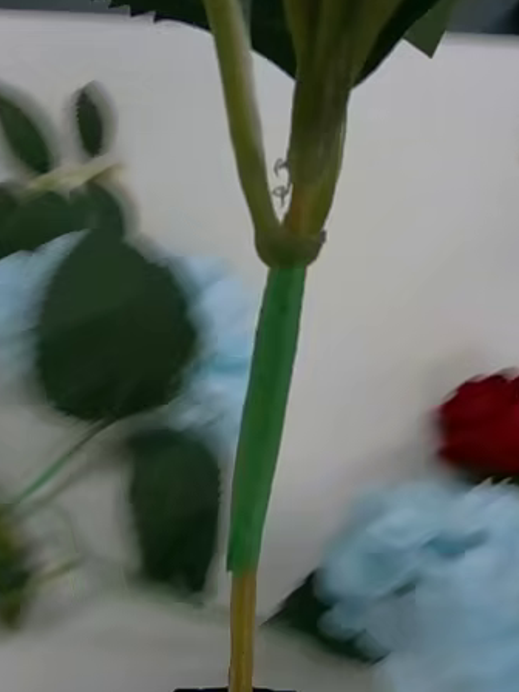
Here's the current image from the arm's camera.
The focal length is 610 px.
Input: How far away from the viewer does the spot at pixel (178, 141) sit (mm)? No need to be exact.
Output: 445
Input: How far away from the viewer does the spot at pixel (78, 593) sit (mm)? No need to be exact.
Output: 310
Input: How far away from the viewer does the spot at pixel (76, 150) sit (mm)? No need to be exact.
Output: 403
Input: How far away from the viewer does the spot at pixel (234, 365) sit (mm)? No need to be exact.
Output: 328
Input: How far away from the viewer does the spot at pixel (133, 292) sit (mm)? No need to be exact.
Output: 283
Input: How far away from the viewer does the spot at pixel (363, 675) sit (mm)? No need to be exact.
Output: 361
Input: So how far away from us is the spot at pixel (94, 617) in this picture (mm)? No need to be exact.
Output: 309
